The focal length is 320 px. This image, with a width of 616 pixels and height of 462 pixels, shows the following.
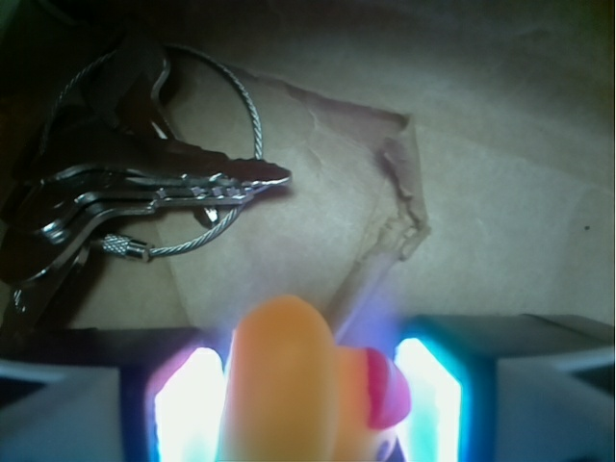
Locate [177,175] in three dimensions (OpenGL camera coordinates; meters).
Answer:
(-0.023, 0.012, -0.062)

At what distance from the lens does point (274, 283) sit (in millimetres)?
65

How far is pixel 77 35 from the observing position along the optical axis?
0.228 ft

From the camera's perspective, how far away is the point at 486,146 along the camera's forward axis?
6.3cm

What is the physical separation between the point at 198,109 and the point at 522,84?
0.226 ft

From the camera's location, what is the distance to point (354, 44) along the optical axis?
0.216 feet

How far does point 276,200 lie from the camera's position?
0.067 m

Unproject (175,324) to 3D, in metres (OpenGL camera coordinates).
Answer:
(-0.025, -0.019, -0.066)

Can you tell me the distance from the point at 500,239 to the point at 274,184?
0.046 meters

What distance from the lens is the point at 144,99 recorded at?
6.8 centimetres

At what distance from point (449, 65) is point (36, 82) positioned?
0.310 feet

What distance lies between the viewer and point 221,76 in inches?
2.76

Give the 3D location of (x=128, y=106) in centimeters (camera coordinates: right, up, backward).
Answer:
(-3.6, 2.9, -6.8)

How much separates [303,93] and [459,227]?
0.140 feet

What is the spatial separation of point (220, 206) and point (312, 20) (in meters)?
0.045

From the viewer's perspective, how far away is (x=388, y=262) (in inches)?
2.49

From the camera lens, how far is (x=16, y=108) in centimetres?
7.0
